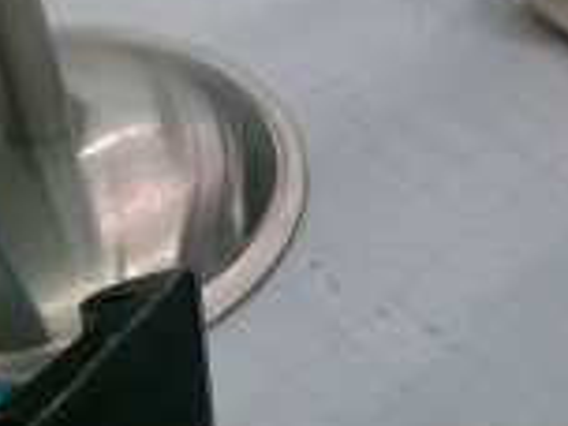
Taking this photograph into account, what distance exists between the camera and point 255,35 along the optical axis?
0.312 meters

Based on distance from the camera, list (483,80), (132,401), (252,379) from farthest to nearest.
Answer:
(483,80), (252,379), (132,401)

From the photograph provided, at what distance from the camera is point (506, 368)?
209 mm

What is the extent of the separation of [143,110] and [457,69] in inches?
4.45

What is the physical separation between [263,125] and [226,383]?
96 millimetres

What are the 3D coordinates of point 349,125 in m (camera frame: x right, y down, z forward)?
(0.023, -0.029, 0.277)

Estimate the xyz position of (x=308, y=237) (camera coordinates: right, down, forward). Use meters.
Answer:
(0.008, 0.007, 0.242)

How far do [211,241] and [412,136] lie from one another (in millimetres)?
81

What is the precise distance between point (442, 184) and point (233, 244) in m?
0.070

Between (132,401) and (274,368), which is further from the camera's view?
(274,368)

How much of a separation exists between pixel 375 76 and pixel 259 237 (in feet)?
0.294

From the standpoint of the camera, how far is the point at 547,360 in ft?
0.689

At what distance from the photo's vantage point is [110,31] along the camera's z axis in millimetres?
306

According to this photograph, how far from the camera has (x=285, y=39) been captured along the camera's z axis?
0.311 m

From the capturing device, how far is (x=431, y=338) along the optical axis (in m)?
0.216

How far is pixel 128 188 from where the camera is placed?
24.9 cm

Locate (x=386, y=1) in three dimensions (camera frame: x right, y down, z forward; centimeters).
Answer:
(4.2, -8.4, 33.1)

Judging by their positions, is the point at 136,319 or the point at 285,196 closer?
the point at 136,319

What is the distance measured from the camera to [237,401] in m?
0.204

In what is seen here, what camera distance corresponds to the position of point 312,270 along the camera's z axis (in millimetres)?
233

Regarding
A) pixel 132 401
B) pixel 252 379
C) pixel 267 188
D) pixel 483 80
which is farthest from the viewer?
pixel 483 80

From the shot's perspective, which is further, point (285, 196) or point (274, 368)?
point (285, 196)

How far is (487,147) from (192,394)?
0.632 ft
